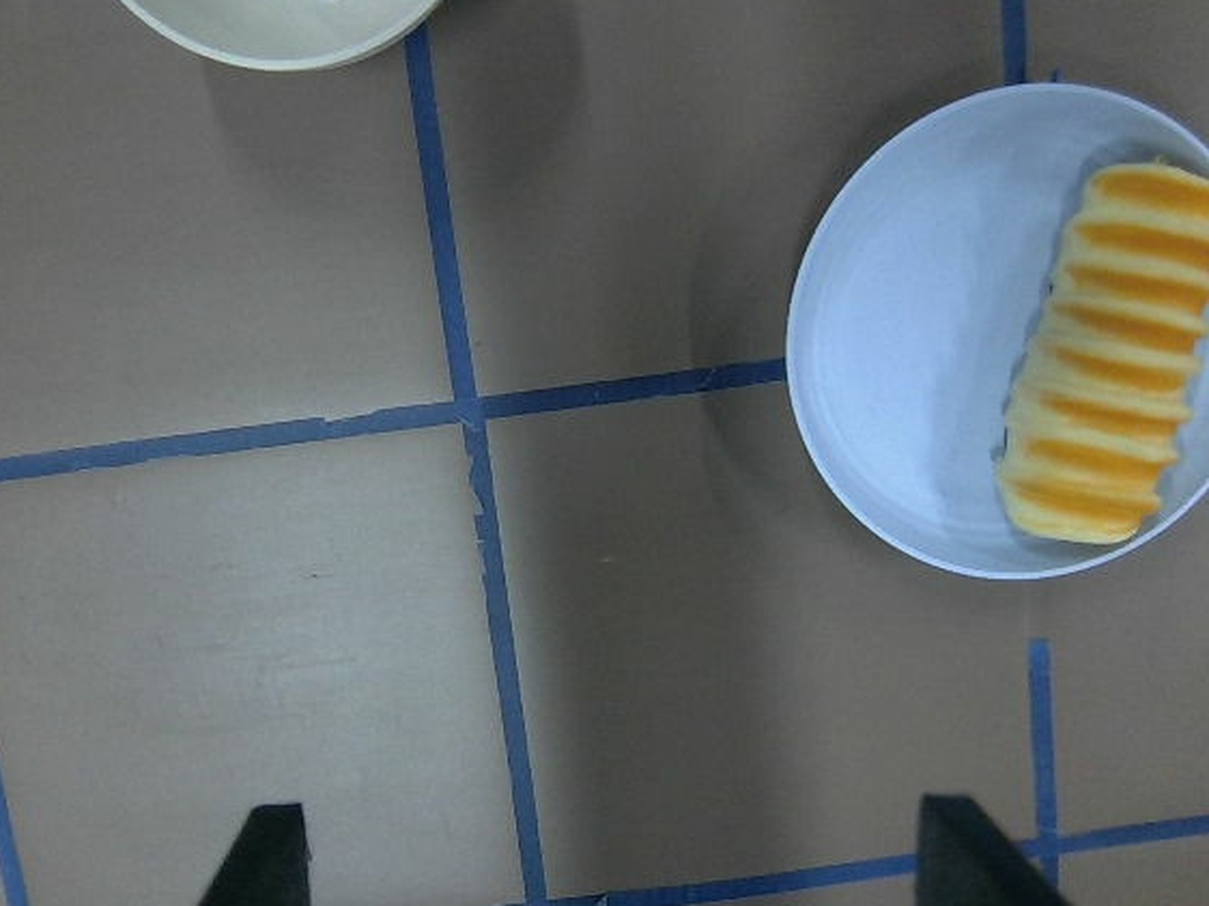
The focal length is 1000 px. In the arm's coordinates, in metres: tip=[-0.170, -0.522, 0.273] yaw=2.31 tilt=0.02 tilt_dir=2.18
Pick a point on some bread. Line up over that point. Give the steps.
Bread: pixel (1098, 409)
Where the gripper would land: (550, 519)
Error right in the image ≈ 0.214 m
Error up in the image ≈ 0.047 m
Image right, in the arm's axes = (cos(yaw), sin(yaw)) = (cos(2.31), sin(2.31)) = (-0.674, 0.739)
Image up, in the arm's axes = (-sin(yaw), cos(yaw)) = (-0.739, -0.674)
Move = error right × image right + error up × image up = 0.214 × (-0.674, 0.739) + 0.047 × (-0.739, -0.674) = (-0.179, 0.126) m
Goal = tip + move = (-0.170, -0.522) + (-0.179, 0.126) = (-0.349, -0.396) m
Distance to move = √((-0.179)² + 0.126²) = 0.219 m
Lined up to begin with (within 0.02 m)? 0.219 ≥ 0.02, so no
